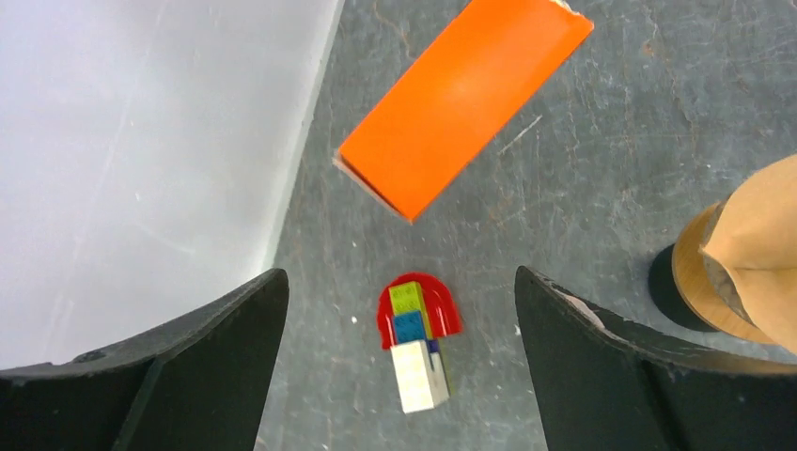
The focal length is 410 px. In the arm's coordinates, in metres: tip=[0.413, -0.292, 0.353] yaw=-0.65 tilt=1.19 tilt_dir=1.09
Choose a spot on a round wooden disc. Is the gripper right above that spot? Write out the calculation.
Round wooden disc: pixel (701, 298)
Where the gripper would land: (523, 316)
Error right in the picture ≈ 0.137 m
Error up in the picture ≈ 0.002 m
Picture right, in the arm's axes = (cos(yaw), sin(yaw)) = (cos(-0.65), sin(-0.65)) = (0.796, -0.605)
Picture up, in the arm's axes = (-sin(yaw), cos(yaw)) = (0.605, 0.796)
Move = error right × picture right + error up × picture up = 0.137 × (0.796, -0.605) + 0.002 × (0.605, 0.796) = (0.110, -0.081) m
Target = tip + move = (0.413, -0.292) + (0.110, -0.081) = (0.523, -0.373) m
Distance to move = √(0.110² + (-0.081)²) = 0.137 m
Lined up (within 0.02 m)? 0.137 ≥ 0.02, so no
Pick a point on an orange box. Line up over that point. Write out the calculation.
Orange box: pixel (510, 39)
Where the gripper would land: (523, 316)
Error right in the picture ≈ 0.044 m, after correcting for the viewing angle (in raw pixels, the point is left of the landing spot)
Error up in the picture ≈ 0.114 m
Picture right, in the arm's axes = (cos(yaw), sin(yaw)) = (cos(-0.65), sin(-0.65)) = (0.796, -0.605)
Picture up, in the arm's axes = (-sin(yaw), cos(yaw)) = (0.605, 0.796)
Move = error right × picture right + error up × picture up = 0.044 × (0.796, -0.605) + 0.114 × (0.605, 0.796) = (0.104, 0.064) m
Target = tip + move = (0.413, -0.292) + (0.104, 0.064) = (0.517, -0.228) m
Distance to move = √(0.104² + 0.064²) = 0.122 m
Already lined up (within 0.02 m)? 0.122 ≥ 0.02, so no
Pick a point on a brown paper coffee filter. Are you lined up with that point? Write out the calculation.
Brown paper coffee filter: pixel (751, 244)
Where the gripper would land: (523, 316)
Error right in the picture ≈ 0.164 m
Error up in the picture ≈ 0.033 m
Picture right, in the arm's axes = (cos(yaw), sin(yaw)) = (cos(-0.65), sin(-0.65)) = (0.796, -0.605)
Picture up, in the arm's axes = (-sin(yaw), cos(yaw)) = (0.605, 0.796)
Move = error right × picture right + error up × picture up = 0.164 × (0.796, -0.605) + 0.033 × (0.605, 0.796) = (0.151, -0.073) m
Target = tip + move = (0.413, -0.292) + (0.151, -0.073) = (0.564, -0.365) m
Distance to move = √(0.151² + (-0.073)²) = 0.168 m
Lined up (within 0.02 m)? 0.168 ≥ 0.02, so no
